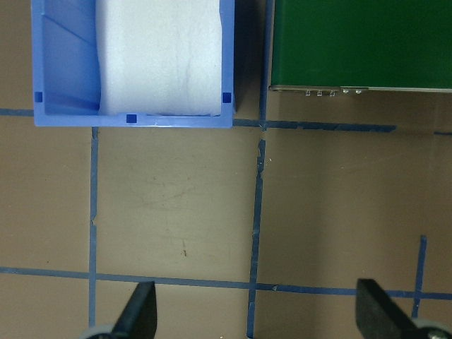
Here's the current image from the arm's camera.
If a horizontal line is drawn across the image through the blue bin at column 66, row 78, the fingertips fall below it.
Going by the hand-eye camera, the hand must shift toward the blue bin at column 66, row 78 up.
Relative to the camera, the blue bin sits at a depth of 37 centimeters.
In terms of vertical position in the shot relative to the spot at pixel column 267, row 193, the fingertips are further down.
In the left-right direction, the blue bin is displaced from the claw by 20 centimeters left.
